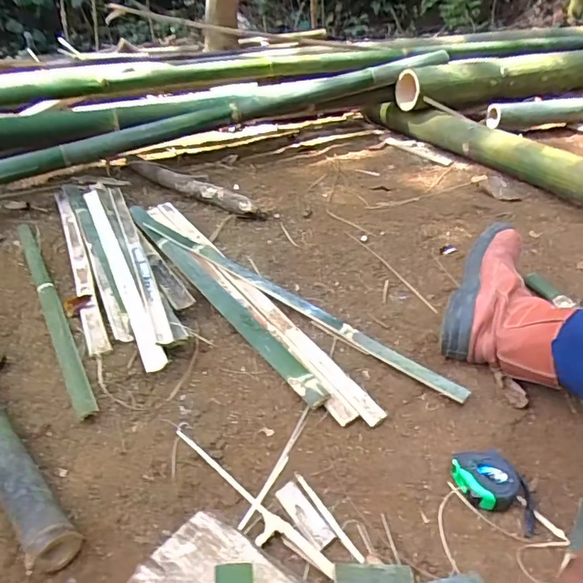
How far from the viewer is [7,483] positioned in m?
0.58

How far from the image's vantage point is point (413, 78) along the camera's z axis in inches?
63.48

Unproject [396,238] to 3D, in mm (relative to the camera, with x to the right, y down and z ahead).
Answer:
(231, -117, 1087)

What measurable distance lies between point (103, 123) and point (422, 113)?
3.334ft

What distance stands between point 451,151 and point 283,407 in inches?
44.90

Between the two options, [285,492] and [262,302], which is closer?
[285,492]

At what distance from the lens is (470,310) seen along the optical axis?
79.2cm

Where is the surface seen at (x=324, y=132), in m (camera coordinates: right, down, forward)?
(0.123, -0.592, 1.843)

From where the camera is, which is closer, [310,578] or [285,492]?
[310,578]

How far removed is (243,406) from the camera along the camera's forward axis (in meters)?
0.73

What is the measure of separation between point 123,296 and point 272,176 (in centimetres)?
72.1

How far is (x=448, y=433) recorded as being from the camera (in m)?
0.70

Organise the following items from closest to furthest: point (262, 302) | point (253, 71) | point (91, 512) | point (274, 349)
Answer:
1. point (91, 512)
2. point (274, 349)
3. point (262, 302)
4. point (253, 71)

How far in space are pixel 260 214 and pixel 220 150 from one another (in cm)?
72.1

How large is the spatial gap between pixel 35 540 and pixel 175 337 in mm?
324

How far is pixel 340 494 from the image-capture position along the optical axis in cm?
61.4

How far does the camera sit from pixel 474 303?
0.80 metres

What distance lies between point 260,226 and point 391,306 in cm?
41.4

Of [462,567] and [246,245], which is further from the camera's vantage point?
[246,245]

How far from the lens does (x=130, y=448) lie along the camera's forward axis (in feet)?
2.18

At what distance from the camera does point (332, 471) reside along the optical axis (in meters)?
0.64

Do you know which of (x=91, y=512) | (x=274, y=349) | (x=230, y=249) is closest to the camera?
(x=91, y=512)

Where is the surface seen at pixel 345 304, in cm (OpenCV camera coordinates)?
(9.9, 2.4, 91.0)
